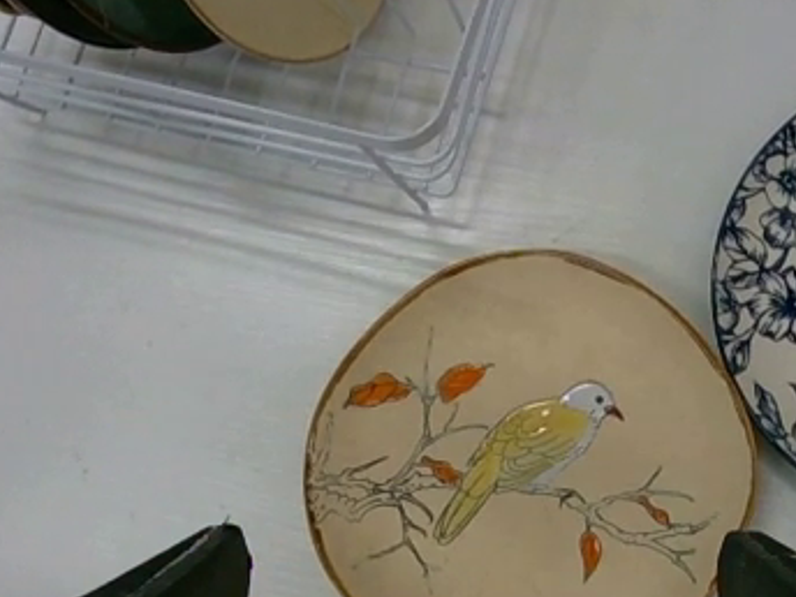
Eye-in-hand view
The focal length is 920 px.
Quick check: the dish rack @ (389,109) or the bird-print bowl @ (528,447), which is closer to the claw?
the bird-print bowl
